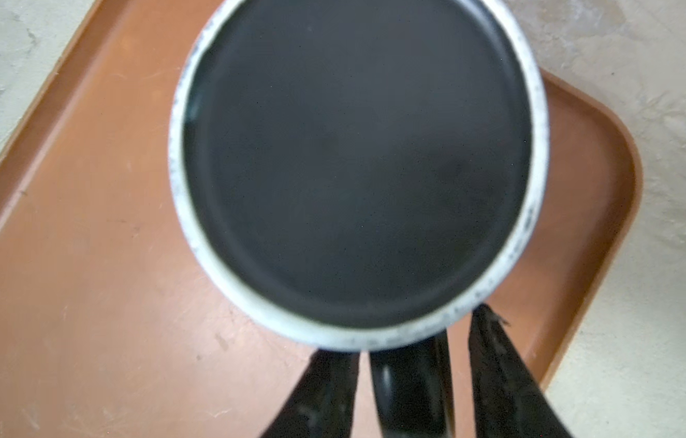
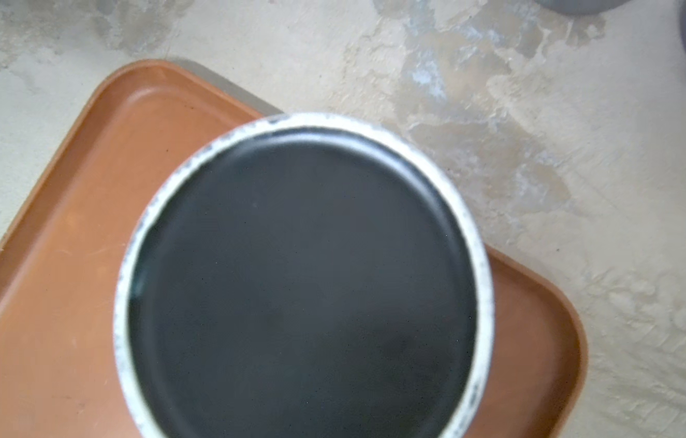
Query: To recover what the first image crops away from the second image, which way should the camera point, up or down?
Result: up
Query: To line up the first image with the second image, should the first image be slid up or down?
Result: down
